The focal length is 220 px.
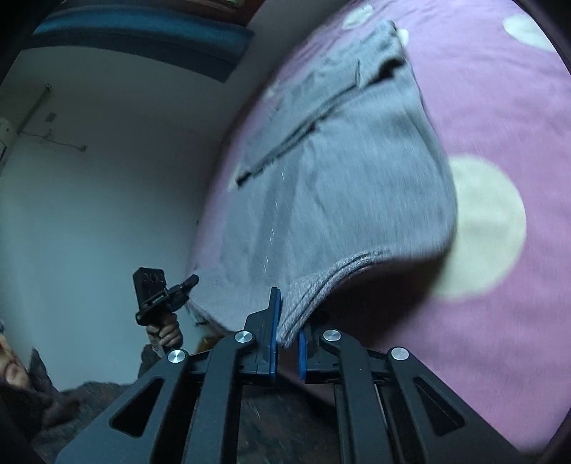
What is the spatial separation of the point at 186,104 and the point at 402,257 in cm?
128.6

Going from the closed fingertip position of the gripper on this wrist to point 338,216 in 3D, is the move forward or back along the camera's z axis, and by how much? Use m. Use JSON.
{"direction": "forward", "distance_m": 0.070}

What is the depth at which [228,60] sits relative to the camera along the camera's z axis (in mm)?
628

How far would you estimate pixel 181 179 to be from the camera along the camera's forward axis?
1.106 meters

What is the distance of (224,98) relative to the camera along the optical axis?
919 mm

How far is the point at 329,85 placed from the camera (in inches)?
11.91

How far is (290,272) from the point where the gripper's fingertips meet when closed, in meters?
0.103

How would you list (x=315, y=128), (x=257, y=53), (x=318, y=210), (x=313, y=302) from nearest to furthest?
(x=313, y=302) < (x=318, y=210) < (x=315, y=128) < (x=257, y=53)

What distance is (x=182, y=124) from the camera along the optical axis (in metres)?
1.097

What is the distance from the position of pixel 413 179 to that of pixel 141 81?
1349 mm

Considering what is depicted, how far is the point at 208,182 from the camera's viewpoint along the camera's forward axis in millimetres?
1109

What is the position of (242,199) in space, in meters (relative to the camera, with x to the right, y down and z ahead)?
(-0.102, -0.086, 0.480)

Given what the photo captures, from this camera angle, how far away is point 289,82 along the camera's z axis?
0.501 meters

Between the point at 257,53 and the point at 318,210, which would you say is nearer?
the point at 318,210

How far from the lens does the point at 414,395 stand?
0.153ft

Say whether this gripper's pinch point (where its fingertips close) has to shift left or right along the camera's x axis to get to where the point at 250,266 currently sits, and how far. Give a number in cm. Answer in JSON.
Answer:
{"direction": "left", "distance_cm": 5.9}

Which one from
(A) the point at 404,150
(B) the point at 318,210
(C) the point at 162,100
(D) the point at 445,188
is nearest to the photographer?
(D) the point at 445,188

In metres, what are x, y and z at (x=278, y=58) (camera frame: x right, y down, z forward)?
(-0.044, -0.742, 0.692)

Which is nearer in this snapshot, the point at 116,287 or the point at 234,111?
the point at 116,287

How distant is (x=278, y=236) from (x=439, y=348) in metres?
0.229

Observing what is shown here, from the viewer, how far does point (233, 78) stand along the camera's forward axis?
0.803m

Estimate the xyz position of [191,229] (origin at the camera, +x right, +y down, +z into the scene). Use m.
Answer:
(-0.515, -0.044, 1.086)

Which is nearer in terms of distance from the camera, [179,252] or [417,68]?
[417,68]

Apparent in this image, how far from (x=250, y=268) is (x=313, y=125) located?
0.241 metres

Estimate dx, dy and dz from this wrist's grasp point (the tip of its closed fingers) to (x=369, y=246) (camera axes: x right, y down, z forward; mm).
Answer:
(59, -30, 26)

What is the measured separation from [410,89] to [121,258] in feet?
3.927

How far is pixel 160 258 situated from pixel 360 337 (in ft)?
3.524
